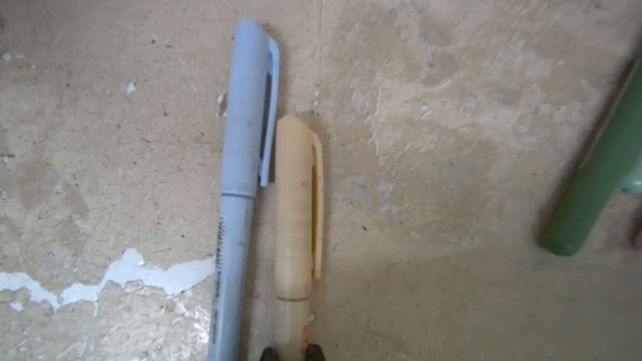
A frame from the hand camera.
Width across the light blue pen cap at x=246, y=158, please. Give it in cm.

1.7 centimetres

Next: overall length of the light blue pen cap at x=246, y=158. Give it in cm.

5.6 centimetres

